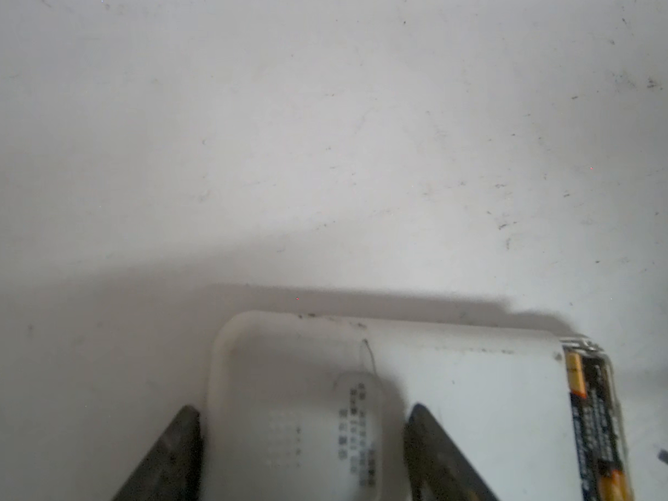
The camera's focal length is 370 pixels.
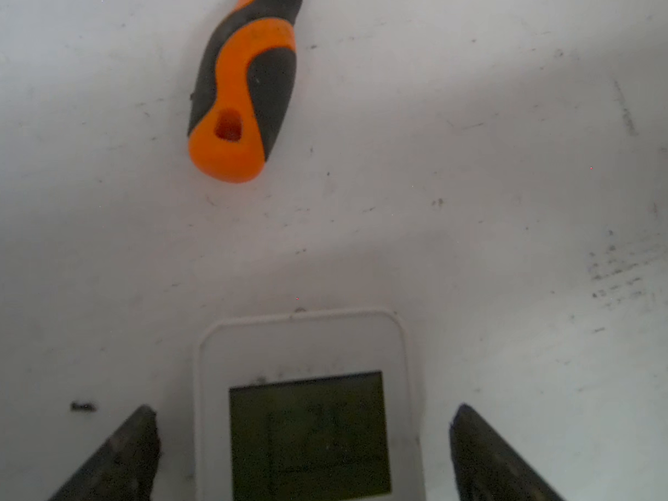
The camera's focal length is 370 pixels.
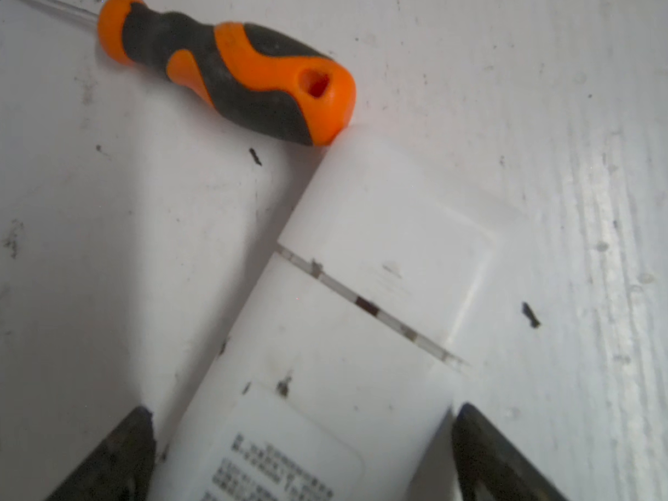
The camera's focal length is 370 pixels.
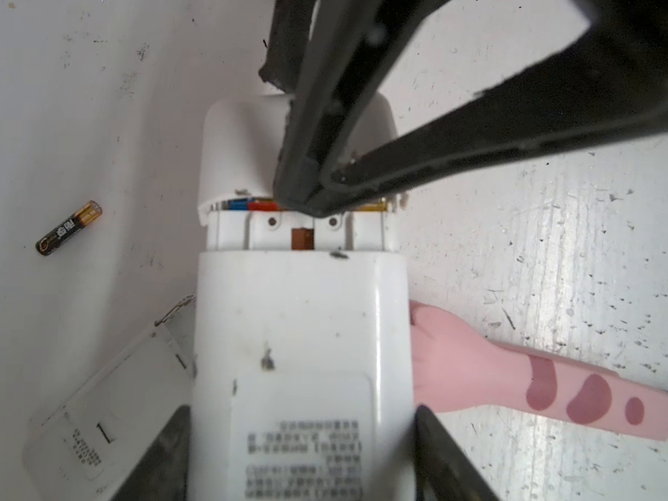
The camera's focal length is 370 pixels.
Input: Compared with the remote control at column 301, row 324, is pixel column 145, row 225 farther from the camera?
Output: Yes.
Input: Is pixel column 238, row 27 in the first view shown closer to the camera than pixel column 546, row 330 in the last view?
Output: Yes.
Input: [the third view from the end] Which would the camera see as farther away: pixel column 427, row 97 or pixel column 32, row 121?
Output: pixel column 427, row 97
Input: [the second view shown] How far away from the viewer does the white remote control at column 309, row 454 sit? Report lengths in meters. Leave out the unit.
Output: 0.092
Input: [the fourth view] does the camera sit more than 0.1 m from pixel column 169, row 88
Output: Yes.
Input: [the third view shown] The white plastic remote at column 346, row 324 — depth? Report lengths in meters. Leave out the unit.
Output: 0.089
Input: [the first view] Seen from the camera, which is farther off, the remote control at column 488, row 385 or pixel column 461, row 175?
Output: pixel column 461, row 175
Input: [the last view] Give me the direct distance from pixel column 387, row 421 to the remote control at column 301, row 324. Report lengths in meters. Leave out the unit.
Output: 0.028
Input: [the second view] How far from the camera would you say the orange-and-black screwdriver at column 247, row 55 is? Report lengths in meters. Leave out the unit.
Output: 0.086
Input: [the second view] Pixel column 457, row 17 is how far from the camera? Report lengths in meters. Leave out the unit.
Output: 0.129
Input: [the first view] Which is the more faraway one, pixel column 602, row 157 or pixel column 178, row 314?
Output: pixel column 602, row 157
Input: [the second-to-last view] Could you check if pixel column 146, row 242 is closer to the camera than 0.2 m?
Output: Yes.
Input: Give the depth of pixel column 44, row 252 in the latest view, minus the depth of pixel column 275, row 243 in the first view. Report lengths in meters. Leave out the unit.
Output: 0.104
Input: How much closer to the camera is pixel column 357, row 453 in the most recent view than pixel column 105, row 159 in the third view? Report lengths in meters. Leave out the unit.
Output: 0.026
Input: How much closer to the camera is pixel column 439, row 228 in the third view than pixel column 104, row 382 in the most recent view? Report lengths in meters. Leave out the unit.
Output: 0.114
